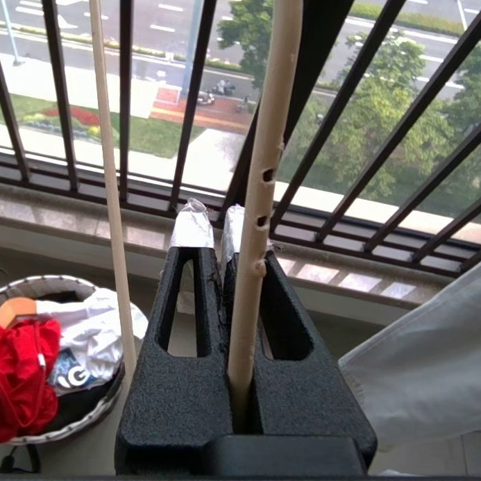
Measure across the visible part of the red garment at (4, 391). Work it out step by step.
Real size ~ 20.3 cm
Endpoints: (4, 330), (4, 441)
Apparent size = 441 - 330 = 111 px
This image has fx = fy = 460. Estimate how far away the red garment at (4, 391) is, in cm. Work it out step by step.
Depth = focal length * real size / apparent size = 460 * 20.3 / 111 = 84.1 cm
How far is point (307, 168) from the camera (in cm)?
92.8
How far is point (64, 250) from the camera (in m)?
1.24
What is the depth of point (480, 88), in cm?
71.9
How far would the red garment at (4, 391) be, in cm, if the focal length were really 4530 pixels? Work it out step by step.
Depth = focal length * real size / apparent size = 4530 * 20.3 / 111 = 828.5 cm
